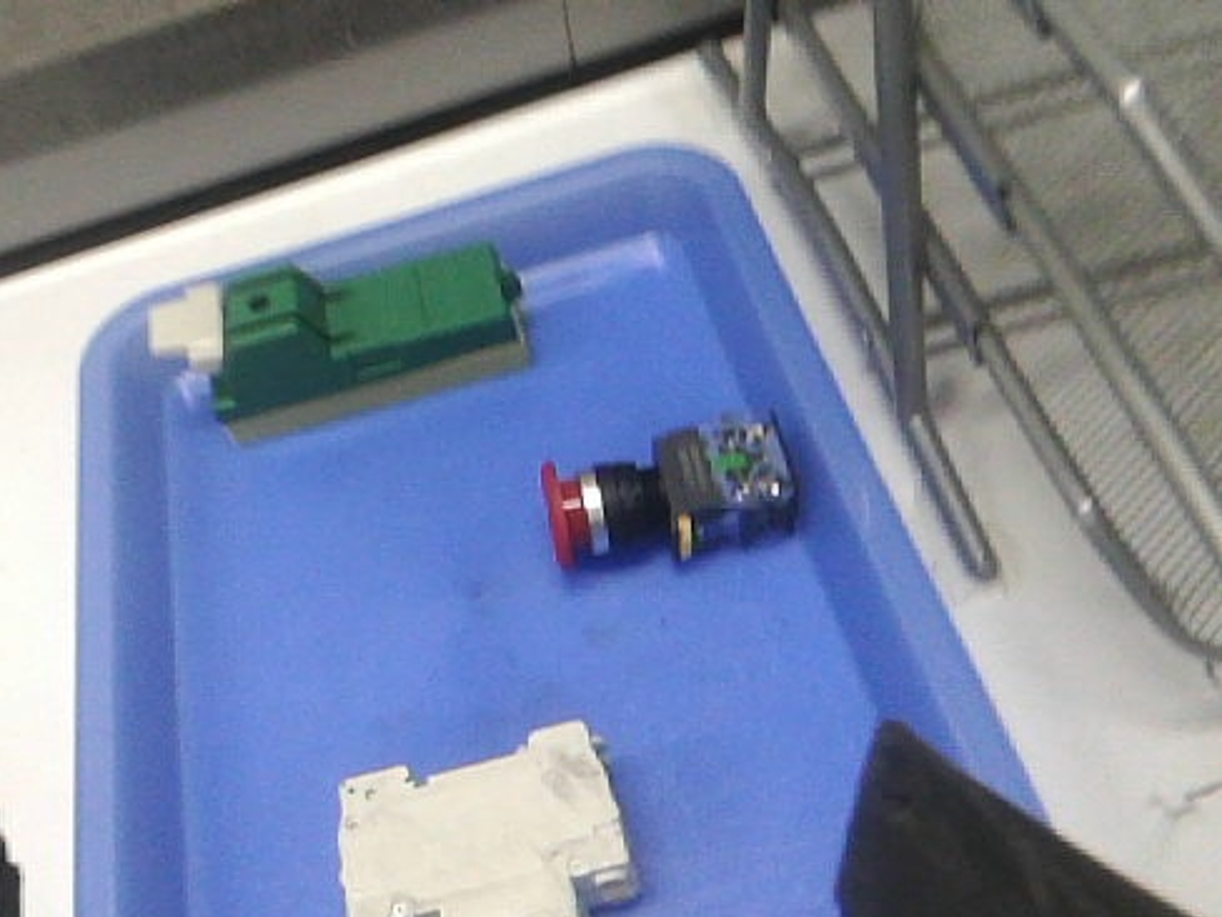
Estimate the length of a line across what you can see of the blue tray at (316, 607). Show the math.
Actual size ≈ 25.7 cm
Edge pixels: (78, 757), (915, 555)
Size in the image = √((915 - 78)² + (757 - 555)²) = 861 px
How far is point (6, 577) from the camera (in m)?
0.466
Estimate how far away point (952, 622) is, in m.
0.335
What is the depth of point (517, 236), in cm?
46.6
